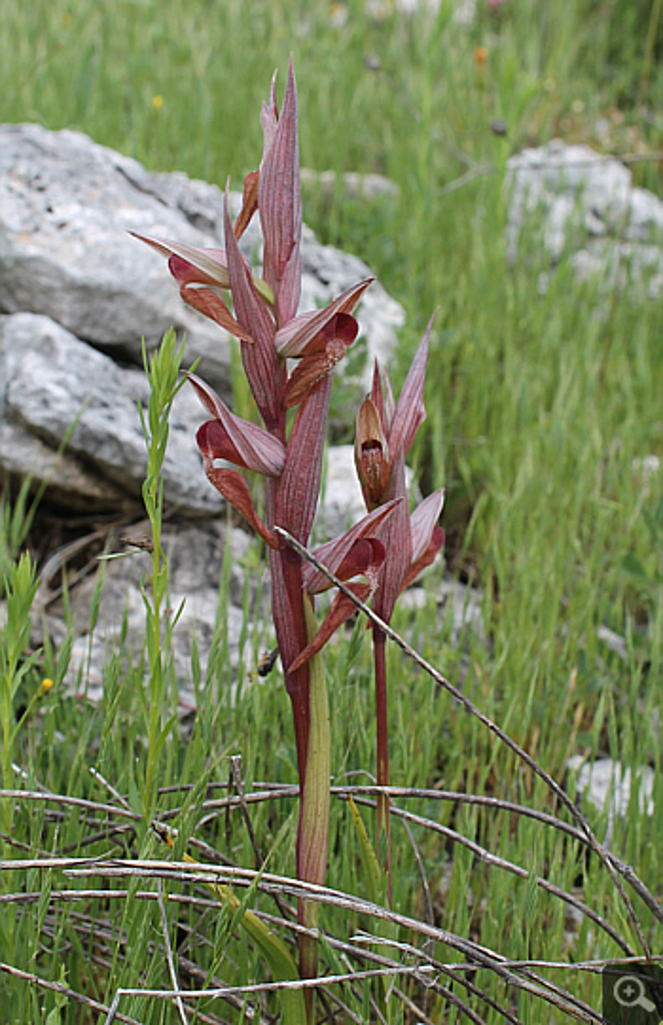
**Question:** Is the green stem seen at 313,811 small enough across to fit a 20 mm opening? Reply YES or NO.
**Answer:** YES

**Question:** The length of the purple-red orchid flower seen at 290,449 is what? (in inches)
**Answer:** 11.1 in

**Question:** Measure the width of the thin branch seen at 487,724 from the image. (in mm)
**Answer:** 3 mm

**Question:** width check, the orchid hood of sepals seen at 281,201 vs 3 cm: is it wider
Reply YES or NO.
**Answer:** NO

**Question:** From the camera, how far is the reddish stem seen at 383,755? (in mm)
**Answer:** 424 mm

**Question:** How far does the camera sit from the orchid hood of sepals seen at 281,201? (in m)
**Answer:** 0.383 m

